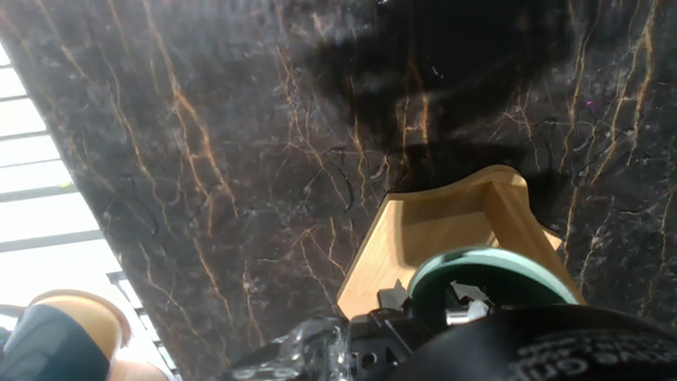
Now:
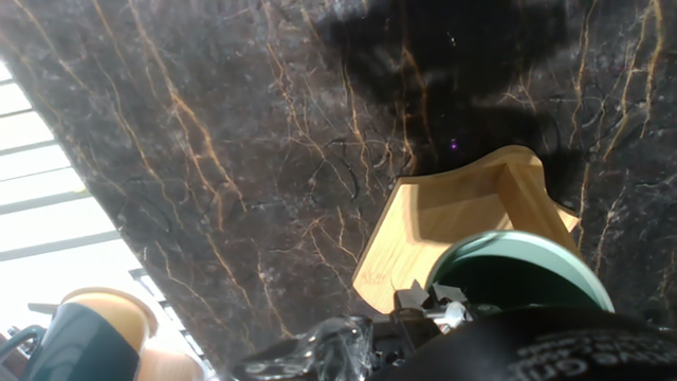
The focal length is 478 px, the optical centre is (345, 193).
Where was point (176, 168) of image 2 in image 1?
[169, 167]
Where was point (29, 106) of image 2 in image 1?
[23, 92]
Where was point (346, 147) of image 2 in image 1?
[345, 156]
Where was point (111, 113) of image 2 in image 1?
[109, 106]
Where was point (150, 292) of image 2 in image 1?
[127, 298]
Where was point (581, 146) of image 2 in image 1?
[571, 170]
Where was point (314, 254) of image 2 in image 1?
[302, 265]
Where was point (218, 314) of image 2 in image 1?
[196, 325]
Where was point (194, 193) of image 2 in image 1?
[185, 194]
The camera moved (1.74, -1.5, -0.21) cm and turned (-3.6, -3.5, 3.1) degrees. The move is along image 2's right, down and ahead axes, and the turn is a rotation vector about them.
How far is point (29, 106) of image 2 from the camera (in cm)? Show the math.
In image 1: (23, 92)
Lens distortion: small
Corrected for the turn = (23, 92) rotated by (3.6, 3.5, -3.1) degrees = (54, 81)
Shift in x = 54 - 29 = 25 px
Pixels from centre = 54 - 345 = -291 px
Depth = (focal length * move right - pixels from centre * move ahead) / shift = (478 * 1.74 - (-291) * (-0.21)) / 25 = (831.72 - 61.11) / 25 = 770.61 / 25 = 30.8 cm
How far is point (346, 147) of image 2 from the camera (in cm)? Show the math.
In image 1: (345, 156)
Lens distortion: small
Corrected for the turn = (345, 156) rotated by (3.6, 3.5, -3.1) degrees = (371, 125)
Shift in x = 371 - 346 = 25 px
Pixels from centre = 371 - 345 = 26 px
Depth = (focal length * move right - pixels from centre * move ahead) / shift = (478 * 1.74 - 26 * (-0.21)) / 25 = (831.72 - (-5.46)) / 25 = 837.18 / 25 = 33.5 cm
